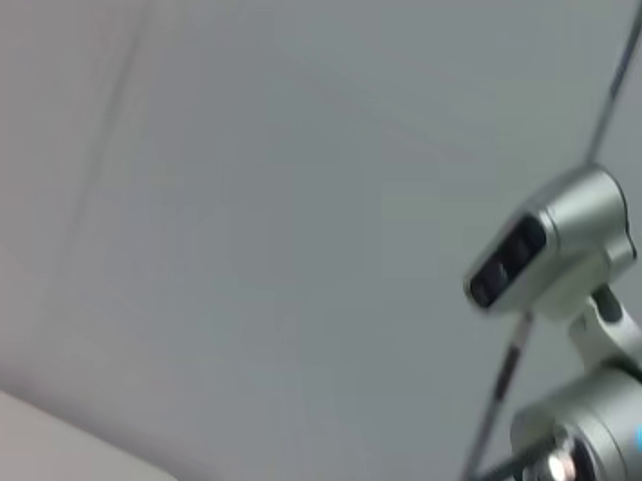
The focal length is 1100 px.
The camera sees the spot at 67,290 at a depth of 913 mm.
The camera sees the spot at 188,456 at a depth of 880 mm.
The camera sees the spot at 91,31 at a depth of 910 mm.
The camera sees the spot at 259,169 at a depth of 869 mm.
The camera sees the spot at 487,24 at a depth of 822 mm.
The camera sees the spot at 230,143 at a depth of 876 mm.
